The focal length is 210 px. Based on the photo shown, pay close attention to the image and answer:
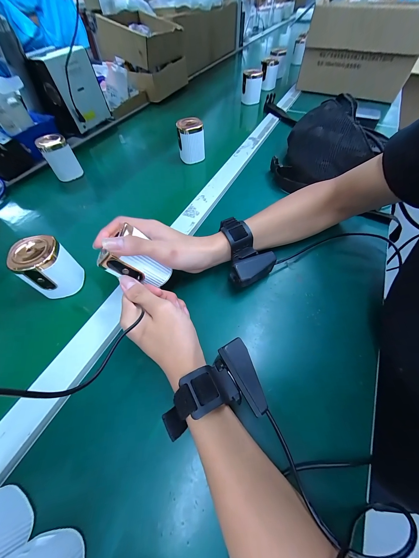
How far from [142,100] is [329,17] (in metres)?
0.601

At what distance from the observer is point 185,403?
175 mm

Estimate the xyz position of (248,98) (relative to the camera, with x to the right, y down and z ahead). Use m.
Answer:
(0.125, -0.580, 0.666)

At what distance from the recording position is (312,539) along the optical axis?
0.138 metres

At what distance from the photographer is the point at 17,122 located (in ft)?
1.493

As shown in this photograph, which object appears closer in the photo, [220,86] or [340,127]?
[340,127]

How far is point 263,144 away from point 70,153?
17.54 inches

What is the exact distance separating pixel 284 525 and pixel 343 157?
1.607 ft

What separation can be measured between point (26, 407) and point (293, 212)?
40.5 cm

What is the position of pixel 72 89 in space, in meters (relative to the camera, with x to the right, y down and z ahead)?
(-0.330, -0.457, 0.500)

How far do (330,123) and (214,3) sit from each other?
1.003 metres

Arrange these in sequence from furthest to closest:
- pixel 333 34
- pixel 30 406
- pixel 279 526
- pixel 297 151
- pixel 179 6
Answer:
pixel 179 6 → pixel 333 34 → pixel 297 151 → pixel 30 406 → pixel 279 526

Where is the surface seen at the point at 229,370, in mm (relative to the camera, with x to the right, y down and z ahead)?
(20, 91, 207)

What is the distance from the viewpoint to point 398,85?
607mm

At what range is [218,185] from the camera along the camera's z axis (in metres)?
0.434

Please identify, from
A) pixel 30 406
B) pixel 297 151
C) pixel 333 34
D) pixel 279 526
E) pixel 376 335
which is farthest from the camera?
pixel 333 34

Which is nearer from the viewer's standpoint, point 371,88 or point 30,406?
point 30,406

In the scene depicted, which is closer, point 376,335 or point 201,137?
point 376,335

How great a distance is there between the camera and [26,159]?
1.562 feet

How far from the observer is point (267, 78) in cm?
72.3

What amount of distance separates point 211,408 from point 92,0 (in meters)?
1.352

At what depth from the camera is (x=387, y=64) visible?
0.591m

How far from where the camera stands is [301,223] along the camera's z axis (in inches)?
12.16
